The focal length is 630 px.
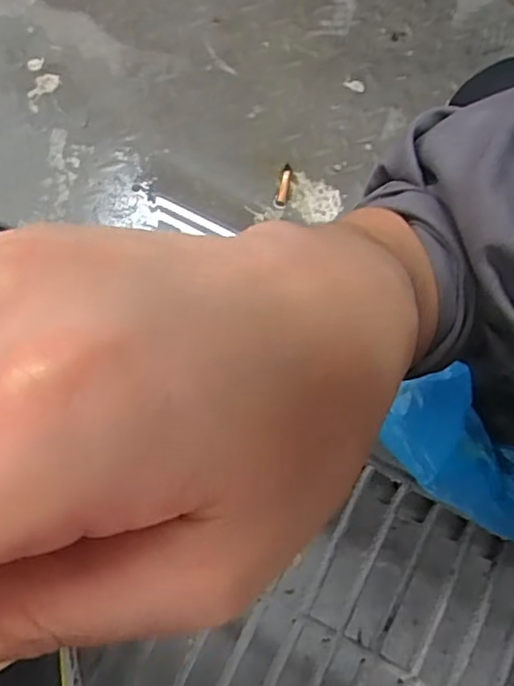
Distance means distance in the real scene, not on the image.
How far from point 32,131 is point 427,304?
631mm

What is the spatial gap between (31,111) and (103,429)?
2.590 feet

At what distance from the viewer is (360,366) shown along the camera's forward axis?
5.15 inches

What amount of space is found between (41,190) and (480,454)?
0.579 meters

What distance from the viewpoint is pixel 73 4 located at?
0.806 metres

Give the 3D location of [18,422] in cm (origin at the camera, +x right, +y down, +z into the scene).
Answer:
(-3.2, 1.1, 8.6)

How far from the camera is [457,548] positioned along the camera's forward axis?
698mm

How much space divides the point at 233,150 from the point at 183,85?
0.343 feet

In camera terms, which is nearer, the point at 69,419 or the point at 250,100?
the point at 69,419

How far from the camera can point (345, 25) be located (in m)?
0.793

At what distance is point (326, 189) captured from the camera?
758 mm

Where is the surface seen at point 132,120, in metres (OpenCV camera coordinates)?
(-0.151, -0.268, 0.759)

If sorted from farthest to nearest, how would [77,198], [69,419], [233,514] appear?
[77,198] → [233,514] → [69,419]

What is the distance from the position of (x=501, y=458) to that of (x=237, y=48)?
0.583 meters

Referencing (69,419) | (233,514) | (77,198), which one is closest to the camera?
(69,419)

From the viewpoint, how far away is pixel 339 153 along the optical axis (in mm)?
764

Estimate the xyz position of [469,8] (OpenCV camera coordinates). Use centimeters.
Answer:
(27.2, -42.8, 79.5)

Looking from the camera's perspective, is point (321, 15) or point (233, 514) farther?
point (321, 15)

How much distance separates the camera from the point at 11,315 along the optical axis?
0.099 meters

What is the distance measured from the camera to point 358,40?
0.789 m

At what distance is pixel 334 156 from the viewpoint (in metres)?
0.763

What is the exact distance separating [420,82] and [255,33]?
218 mm

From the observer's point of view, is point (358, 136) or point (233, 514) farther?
point (358, 136)
